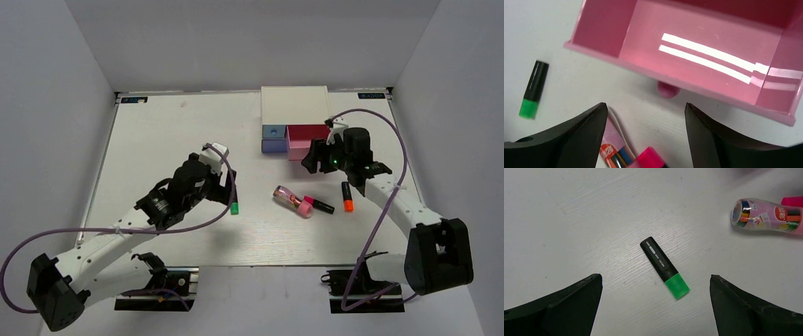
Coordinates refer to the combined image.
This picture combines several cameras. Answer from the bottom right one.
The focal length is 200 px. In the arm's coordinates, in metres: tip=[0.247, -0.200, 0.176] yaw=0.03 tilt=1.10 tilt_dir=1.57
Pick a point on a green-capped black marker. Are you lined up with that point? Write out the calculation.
Green-capped black marker: pixel (664, 267)
Where the gripper would land if lowered vertically: (652, 289)
Error right in the picture ≈ 0.018 m
Error up in the picture ≈ 0.032 m
Picture right, in the arm's axes = (cos(yaw), sin(yaw)) = (cos(0.03), sin(0.03)) = (1.000, 0.030)
Picture up, in the arm's axes = (-sin(yaw), cos(yaw)) = (-0.030, 1.000)
Move = error right × picture right + error up × picture up = 0.018 × (1.000, 0.030) + 0.032 × (-0.030, 1.000) = (0.017, 0.033) m
Goal = tip + move = (0.247, -0.200) + (0.017, 0.033) = (0.264, -0.167) m
Length of the move = √(0.017² + 0.033²) = 0.037 m
Lined up (within 0.02 m)? 0.037 ≥ 0.02, so no
